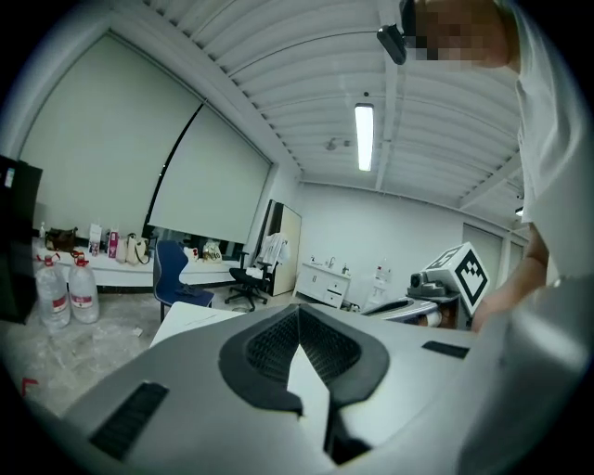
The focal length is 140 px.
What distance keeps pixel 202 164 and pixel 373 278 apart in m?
3.785

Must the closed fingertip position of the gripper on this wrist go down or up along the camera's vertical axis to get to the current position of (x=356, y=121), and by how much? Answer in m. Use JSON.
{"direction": "up", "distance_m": 1.358}

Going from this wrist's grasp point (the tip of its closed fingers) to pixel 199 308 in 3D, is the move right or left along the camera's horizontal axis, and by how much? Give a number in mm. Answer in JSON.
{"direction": "left", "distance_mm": 425}

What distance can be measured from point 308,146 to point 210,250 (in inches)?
106.60

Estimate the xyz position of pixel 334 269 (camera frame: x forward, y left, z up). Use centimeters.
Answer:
(317.6, -85.4, -77.4)

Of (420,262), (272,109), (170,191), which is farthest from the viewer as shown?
(420,262)

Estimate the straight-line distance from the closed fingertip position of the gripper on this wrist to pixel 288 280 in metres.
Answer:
3.244

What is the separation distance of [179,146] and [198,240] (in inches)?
56.80

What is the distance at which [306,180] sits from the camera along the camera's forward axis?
3679mm

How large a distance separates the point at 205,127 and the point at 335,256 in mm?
3507

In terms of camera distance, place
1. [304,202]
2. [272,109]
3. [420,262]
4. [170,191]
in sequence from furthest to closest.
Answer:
[304,202] > [420,262] > [272,109] > [170,191]

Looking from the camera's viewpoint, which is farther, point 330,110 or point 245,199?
point 245,199

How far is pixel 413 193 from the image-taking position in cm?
259.2

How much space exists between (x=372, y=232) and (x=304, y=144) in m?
2.397

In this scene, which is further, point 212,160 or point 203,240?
point 203,240

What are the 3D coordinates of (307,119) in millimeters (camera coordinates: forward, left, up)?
(1860, -154, 1884)

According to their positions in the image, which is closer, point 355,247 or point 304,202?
point 355,247

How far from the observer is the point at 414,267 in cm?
251.0

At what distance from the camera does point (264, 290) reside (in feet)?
9.048

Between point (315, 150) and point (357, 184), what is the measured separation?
1.291 meters

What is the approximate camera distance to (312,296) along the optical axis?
283.9 cm

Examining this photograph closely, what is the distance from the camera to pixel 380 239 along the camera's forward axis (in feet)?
9.469

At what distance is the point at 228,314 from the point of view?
526mm

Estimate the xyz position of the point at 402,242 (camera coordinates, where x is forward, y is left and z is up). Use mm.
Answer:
(2694, -2310, -135)

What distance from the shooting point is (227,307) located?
1780mm

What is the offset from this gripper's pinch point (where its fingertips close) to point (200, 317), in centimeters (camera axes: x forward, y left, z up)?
(32.4, 38.3, -26.1)

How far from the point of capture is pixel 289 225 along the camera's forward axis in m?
3.179
